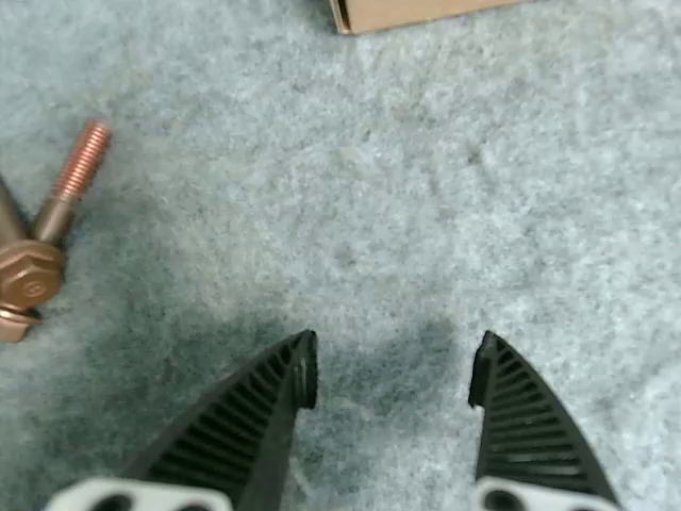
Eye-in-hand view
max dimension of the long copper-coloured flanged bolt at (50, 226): 4.1 cm
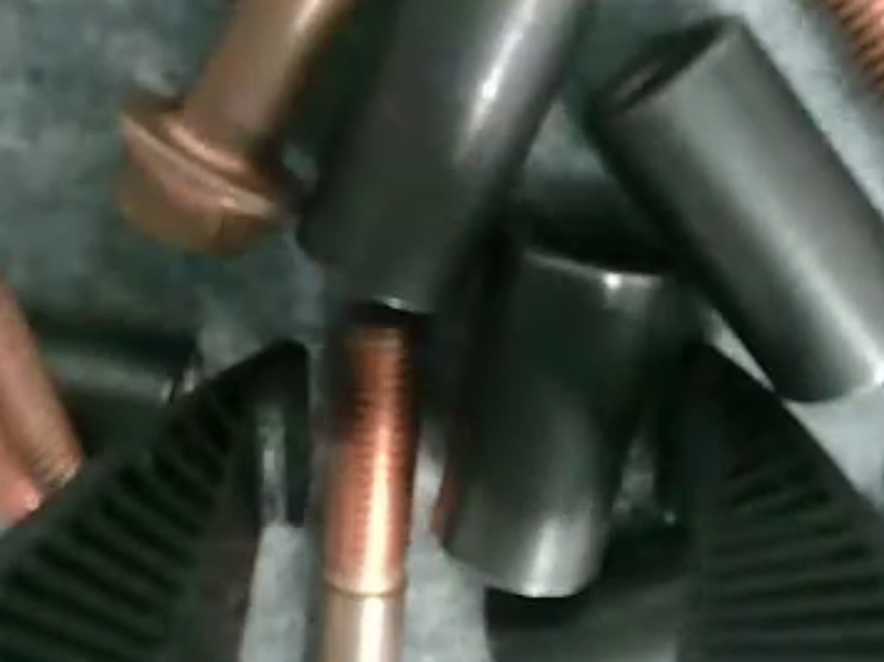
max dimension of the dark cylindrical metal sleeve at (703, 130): 3.8 cm
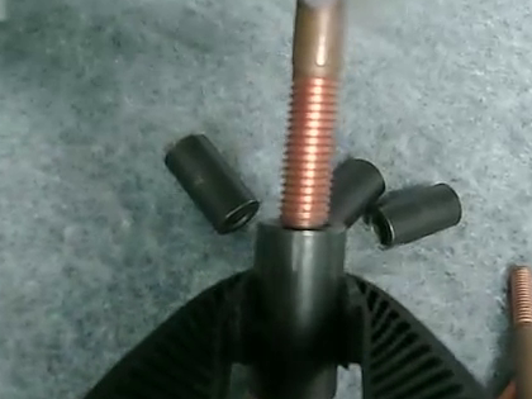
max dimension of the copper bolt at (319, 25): 4.6 cm
